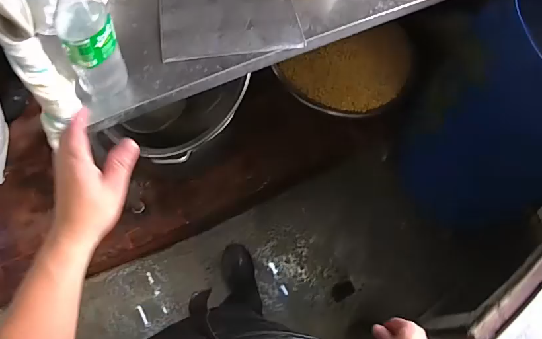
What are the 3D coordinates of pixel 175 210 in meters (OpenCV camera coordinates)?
(-0.343, 0.151, 1.442)

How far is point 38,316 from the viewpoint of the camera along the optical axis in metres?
0.370

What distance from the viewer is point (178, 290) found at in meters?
1.360

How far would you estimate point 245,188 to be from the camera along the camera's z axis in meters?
1.520

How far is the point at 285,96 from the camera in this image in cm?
142.6

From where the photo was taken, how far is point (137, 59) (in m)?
0.795

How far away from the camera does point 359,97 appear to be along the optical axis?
1384mm

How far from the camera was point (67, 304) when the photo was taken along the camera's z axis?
398mm

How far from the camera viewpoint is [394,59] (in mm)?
1430

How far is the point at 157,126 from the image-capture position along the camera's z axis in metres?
1.117

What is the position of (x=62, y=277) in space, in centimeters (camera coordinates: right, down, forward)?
(-22.6, 12.6, 39.7)
